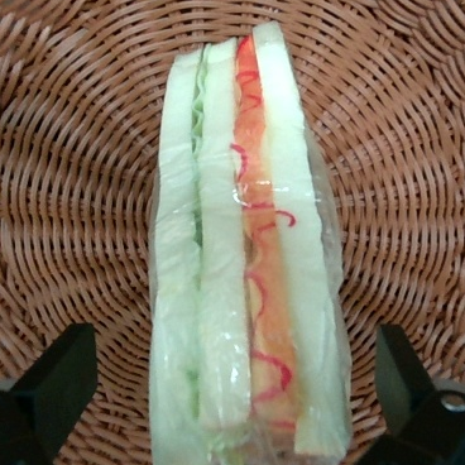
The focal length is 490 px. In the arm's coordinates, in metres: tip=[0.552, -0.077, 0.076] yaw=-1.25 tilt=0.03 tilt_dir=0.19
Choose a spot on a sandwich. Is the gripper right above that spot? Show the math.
Sandwich: at (243, 259)
Spot straight below the gripper: (239, 334)
Gap right in the picture ≈ 0.003 m
Gap up in the picture ≈ 0.035 m
Picture right, in the arm's axes = (cos(yaw), sin(yaw)) = (cos(-1.25), sin(-1.25)) = (0.315, -0.949)
Picture up, in the arm's axes = (-sin(yaw), cos(yaw)) = (0.949, 0.315)
Move = gap right × picture right + gap up × picture up = 0.003 × (0.315, -0.949) + 0.035 × (0.949, 0.315) = (0.034, 0.008) m
New position = tip + move = (0.552, -0.077) + (0.034, 0.008) = (0.586, -0.069) m
Length of the move = √(0.034² + 0.008²) = 0.035 m
Lined up (within 0.02 m)? 0.035 ≥ 0.02, so no
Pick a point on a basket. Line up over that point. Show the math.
Basket: at (20, 121)
Spot straight below the gripper: (239, 334)
Gap right in the picture ≈ -0.101 m
Gap up in the picture ≈ 0.070 m
Picture right, in the arm's axes = (cos(yaw), sin(yaw)) = (cos(-1.25), sin(-1.25)) = (0.315, -0.949)
Picture up, in the arm's axes = (-sin(yaw), cos(yaw)) = (0.949, 0.315)
Move = gap right × picture right + gap up × picture up = -0.101 × (0.315, -0.949) + 0.070 × (0.949, 0.315) = (0.035, 0.118) m
New position = tip + move = (0.552, -0.077) + (0.035, 0.118) = (0.587, 0.041) m
Length of the move = √(0.035² + 0.118²) = 0.123 m
Lined up before the move (within 0.02 m)? 0.123 ≥ 0.02, so no
